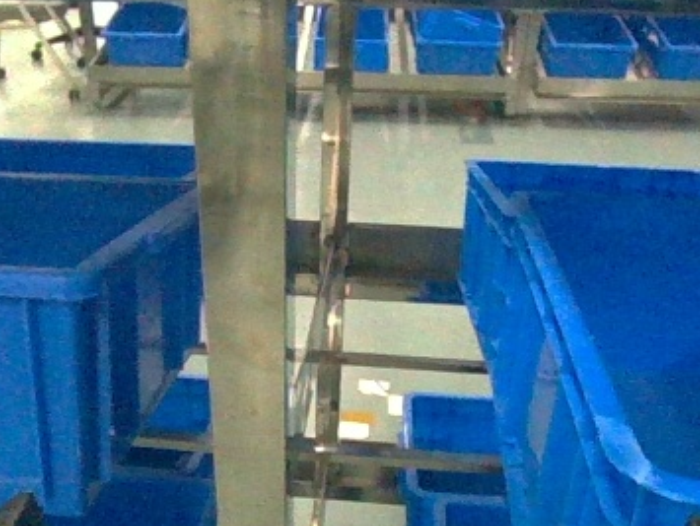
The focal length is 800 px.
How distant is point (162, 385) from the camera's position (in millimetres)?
637

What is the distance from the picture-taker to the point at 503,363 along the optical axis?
0.61 m

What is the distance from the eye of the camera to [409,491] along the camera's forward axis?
100.4 centimetres

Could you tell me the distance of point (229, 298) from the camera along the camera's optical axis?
0.35m

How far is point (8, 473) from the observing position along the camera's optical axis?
496 mm

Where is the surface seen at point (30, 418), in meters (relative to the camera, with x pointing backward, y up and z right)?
(-0.481, -0.097, -0.198)

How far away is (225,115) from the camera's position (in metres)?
0.32

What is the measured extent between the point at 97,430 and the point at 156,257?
0.462 feet

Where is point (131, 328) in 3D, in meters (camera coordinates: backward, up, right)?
(-0.547, -0.046, -0.152)

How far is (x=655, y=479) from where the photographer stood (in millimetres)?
292

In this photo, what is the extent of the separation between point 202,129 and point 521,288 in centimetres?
31.0

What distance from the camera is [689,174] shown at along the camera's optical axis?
1.08 m

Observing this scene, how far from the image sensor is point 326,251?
1.07 meters

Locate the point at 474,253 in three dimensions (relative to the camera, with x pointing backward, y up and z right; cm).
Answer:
(-85.2, 0.9, 12.9)
